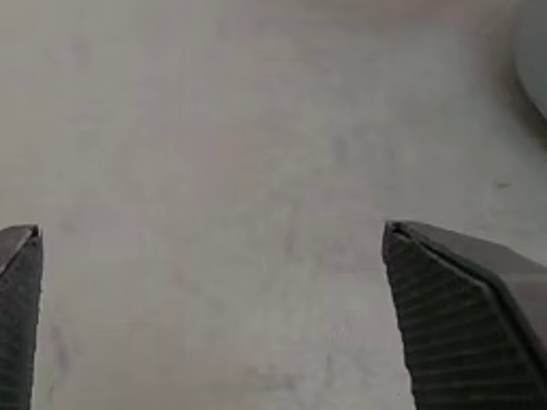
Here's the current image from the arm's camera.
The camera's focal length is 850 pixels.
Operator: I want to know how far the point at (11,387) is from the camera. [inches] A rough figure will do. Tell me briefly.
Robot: Along the camera's viewing axis, the point at (11,387) is 3 inches out.
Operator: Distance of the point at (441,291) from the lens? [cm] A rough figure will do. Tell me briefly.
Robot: The point at (441,291) lies at roughly 10 centimeters from the camera.
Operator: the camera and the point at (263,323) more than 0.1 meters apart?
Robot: yes
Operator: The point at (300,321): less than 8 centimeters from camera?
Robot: no
